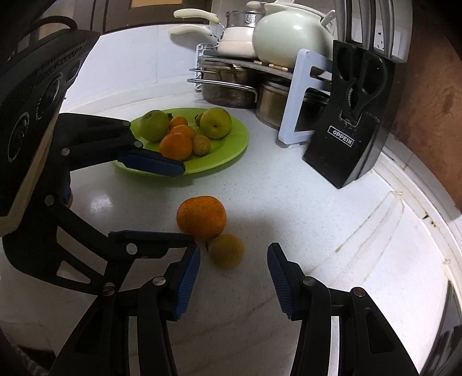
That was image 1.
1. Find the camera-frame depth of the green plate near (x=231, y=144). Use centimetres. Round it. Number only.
24
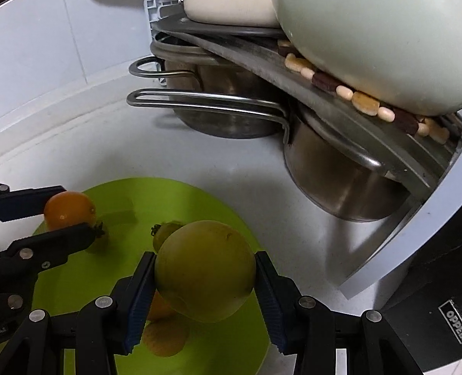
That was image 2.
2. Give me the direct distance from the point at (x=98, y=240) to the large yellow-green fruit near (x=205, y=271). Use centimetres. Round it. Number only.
12
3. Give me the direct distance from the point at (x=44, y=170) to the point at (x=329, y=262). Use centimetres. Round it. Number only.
35
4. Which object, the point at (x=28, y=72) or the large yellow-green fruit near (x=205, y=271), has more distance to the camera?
point at (x=28, y=72)
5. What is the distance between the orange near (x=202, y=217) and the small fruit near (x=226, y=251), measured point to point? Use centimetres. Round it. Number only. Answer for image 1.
3
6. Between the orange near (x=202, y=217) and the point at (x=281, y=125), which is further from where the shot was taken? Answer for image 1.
point at (x=281, y=125)
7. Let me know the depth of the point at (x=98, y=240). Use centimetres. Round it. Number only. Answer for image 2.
16
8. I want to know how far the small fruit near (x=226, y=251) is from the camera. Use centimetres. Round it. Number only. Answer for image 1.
13
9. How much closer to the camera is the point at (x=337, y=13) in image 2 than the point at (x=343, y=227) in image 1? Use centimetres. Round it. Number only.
10
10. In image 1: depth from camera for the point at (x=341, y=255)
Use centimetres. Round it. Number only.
15
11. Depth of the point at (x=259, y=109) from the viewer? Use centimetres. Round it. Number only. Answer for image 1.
35
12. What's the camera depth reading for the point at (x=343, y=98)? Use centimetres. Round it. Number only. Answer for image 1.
17
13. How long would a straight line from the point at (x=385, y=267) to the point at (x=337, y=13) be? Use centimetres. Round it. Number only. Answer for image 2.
13
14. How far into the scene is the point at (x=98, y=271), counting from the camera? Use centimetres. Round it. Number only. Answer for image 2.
16
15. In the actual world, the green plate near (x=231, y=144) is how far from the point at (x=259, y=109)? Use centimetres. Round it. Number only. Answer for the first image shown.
17
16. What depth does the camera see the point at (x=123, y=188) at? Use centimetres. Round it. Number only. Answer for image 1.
19
